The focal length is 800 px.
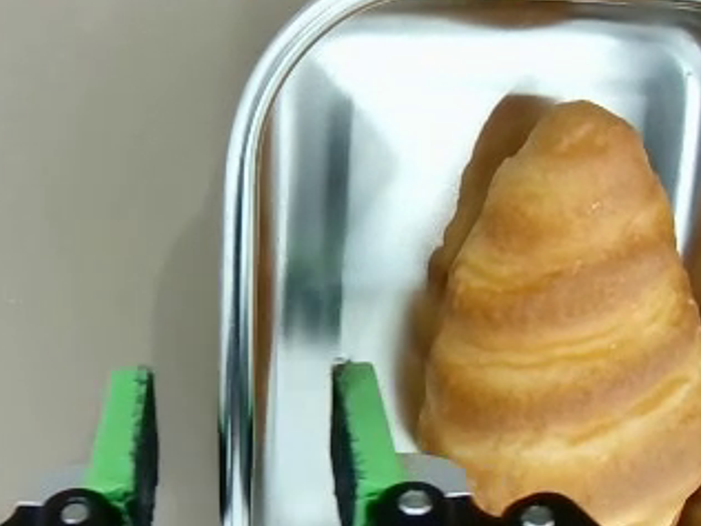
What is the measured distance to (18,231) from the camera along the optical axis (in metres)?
0.158

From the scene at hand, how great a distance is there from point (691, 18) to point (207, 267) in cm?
12.0

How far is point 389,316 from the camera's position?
18.1cm

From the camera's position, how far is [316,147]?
0.532ft

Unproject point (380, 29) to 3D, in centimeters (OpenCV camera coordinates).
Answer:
(0.7, -4.6, 15.5)

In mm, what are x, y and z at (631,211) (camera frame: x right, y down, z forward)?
(55, -9, 151)

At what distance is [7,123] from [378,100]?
7.5cm

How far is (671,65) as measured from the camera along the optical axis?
172 millimetres

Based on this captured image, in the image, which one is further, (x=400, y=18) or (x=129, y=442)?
(x=400, y=18)

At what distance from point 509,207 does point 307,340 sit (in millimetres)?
54

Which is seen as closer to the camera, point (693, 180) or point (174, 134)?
point (174, 134)

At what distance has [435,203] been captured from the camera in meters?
0.173

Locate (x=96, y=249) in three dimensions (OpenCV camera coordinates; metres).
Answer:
(-0.053, -0.002, 0.163)

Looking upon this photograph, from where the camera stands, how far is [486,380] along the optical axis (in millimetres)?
159

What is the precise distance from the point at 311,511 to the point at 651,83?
0.131 meters

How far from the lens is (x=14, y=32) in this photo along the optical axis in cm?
14.2

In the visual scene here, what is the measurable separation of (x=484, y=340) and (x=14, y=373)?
0.103 meters

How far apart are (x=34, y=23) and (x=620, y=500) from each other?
0.499ft

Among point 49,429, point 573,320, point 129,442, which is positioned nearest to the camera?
point 129,442

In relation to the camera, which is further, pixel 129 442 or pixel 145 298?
pixel 145 298

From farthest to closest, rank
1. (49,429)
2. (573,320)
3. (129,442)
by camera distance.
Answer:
(49,429) → (573,320) → (129,442)

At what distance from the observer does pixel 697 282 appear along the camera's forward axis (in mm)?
188

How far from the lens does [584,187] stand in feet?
0.490
